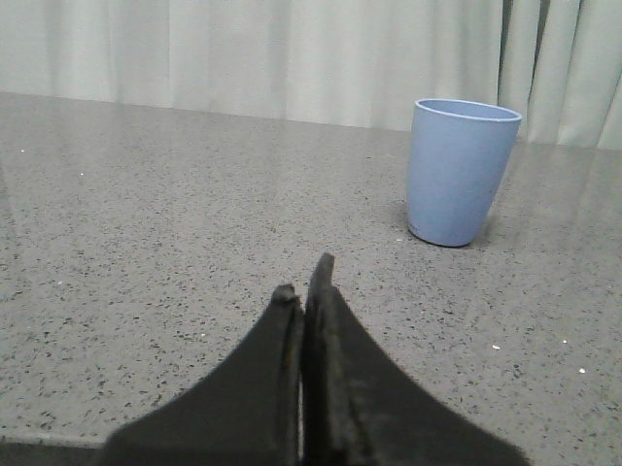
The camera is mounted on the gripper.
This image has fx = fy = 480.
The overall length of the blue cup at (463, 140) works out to 4.8 inches.
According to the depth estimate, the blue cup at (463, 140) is 13.2 inches from the camera.
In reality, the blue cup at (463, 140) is 2.6 inches wide.
